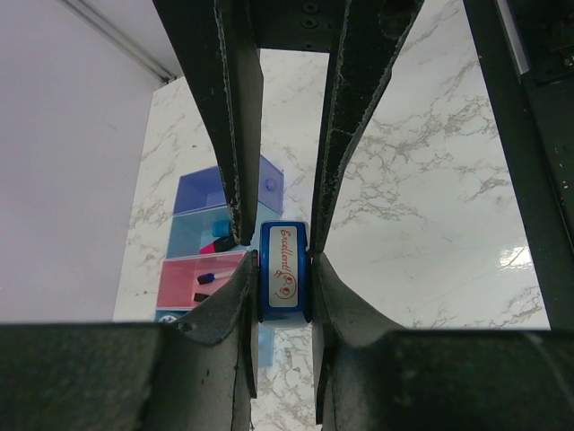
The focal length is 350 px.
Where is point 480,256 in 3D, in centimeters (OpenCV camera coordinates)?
(21.1, 4.5, 39.2)

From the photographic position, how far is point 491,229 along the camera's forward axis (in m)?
0.394

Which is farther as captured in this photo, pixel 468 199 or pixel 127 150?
pixel 127 150

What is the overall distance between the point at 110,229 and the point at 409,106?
2.002 ft

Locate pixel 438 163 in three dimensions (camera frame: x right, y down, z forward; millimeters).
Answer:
(188, -68, 451)

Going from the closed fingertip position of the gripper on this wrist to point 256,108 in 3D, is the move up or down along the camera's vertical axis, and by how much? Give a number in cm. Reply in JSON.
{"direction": "up", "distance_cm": 5.6}

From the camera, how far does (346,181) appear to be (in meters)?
0.512

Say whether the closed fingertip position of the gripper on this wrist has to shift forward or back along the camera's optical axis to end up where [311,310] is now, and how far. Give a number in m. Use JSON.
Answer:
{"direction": "back", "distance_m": 0.022}

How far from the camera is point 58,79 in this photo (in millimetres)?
684

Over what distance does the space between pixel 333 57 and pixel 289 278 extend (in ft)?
0.238

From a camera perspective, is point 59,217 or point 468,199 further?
point 59,217

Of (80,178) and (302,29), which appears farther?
(80,178)

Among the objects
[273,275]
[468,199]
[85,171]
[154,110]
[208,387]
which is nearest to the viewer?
[208,387]

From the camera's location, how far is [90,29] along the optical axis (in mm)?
764

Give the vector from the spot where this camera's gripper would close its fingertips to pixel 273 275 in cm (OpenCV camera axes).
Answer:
(-0.5, 0.2, -2.4)

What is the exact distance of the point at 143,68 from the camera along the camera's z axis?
34.38 inches

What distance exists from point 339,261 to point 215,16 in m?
0.417

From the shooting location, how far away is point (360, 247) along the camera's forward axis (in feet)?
1.537

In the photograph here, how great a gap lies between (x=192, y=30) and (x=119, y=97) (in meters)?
0.835

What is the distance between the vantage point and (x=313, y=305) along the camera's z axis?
0.403ft

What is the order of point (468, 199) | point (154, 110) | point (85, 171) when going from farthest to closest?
point (154, 110) → point (85, 171) → point (468, 199)

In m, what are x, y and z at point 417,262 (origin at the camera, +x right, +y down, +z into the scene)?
(0.152, 0.056, 0.424)

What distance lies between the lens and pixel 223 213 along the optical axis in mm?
542

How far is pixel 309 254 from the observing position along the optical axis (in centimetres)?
13.1

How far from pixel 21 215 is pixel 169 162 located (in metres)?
0.278

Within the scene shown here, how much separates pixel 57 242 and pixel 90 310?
5.40 inches

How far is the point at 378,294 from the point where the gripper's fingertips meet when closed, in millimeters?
316
